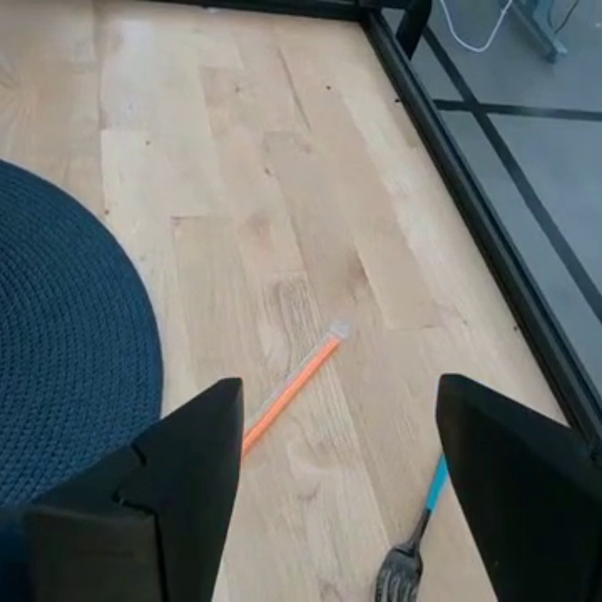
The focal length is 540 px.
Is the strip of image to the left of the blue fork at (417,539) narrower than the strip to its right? no
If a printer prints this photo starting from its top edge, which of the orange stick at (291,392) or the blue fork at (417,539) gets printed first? the orange stick
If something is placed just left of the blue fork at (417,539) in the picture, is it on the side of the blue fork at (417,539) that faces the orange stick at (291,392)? yes
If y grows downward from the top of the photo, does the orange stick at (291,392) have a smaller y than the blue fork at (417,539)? yes
